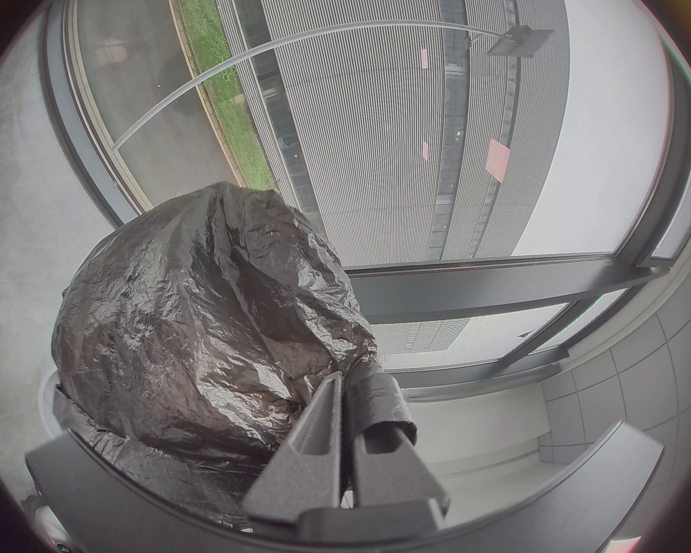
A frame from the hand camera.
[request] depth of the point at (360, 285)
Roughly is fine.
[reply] 66 centimeters
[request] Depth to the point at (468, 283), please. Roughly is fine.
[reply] 60 centimeters
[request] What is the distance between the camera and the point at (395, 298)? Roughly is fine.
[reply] 61 centimeters
